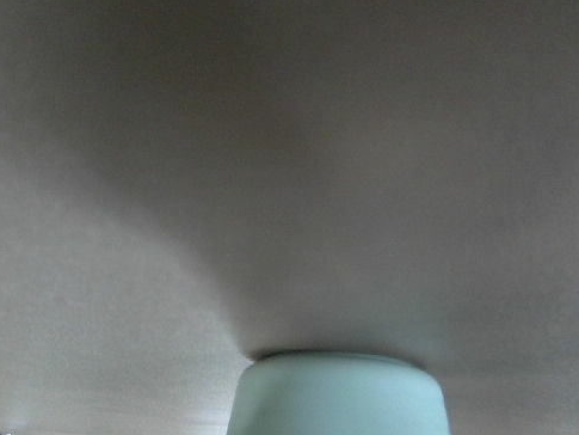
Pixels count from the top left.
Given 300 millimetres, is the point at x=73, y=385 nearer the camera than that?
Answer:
Yep.
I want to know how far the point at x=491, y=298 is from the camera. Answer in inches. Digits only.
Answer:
4
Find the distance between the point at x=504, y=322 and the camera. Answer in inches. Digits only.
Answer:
4
